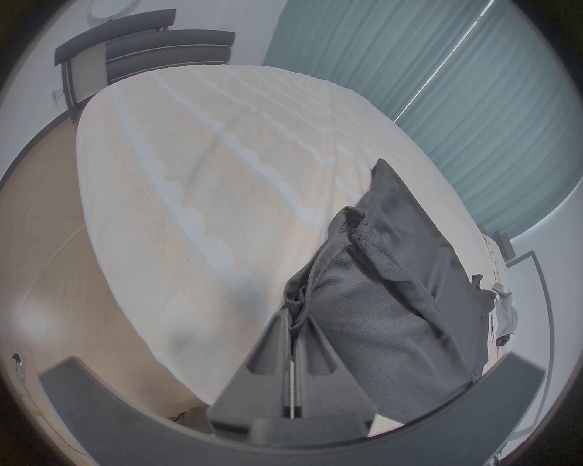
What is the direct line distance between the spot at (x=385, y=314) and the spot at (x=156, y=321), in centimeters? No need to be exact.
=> 17
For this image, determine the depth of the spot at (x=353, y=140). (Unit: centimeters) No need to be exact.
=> 26
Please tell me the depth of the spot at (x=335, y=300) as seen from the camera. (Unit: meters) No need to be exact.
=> 0.10
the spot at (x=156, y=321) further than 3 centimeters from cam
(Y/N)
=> Y.
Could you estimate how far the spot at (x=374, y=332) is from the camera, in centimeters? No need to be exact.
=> 10
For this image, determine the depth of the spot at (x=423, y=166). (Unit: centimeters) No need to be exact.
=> 49
